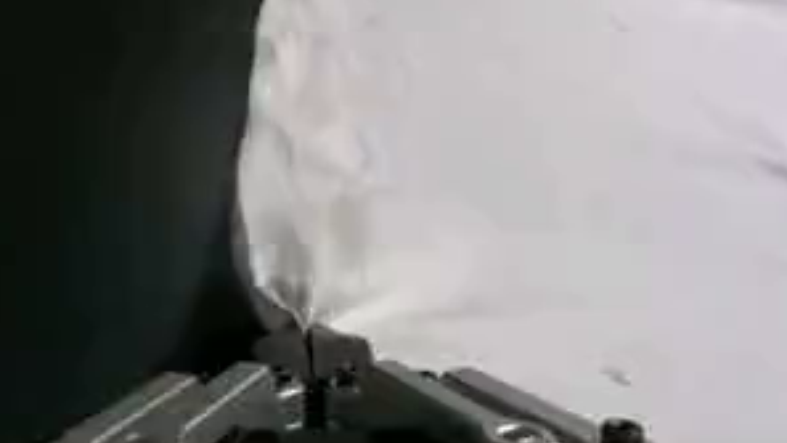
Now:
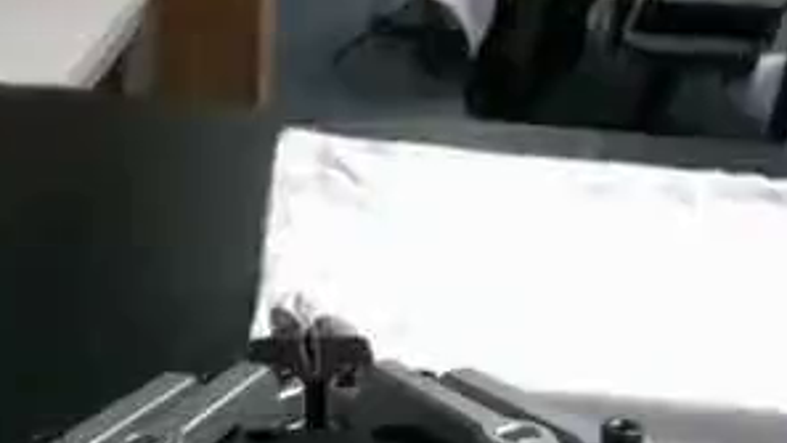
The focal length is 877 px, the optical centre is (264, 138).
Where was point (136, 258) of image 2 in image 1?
out of view
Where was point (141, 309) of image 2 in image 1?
out of view
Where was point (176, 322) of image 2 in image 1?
[184, 4]
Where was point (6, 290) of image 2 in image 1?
out of view
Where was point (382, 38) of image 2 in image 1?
out of view
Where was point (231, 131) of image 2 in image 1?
out of view
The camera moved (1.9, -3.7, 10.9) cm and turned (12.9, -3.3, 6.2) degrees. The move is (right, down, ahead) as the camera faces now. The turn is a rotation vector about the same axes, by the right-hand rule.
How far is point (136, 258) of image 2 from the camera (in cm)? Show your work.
In image 1: out of view, so can't triangulate
Estimated depth ≈ 39.9 cm
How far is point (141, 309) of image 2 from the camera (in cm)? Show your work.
In image 1: out of view, so can't triangulate
Estimated depth ≈ 36.3 cm
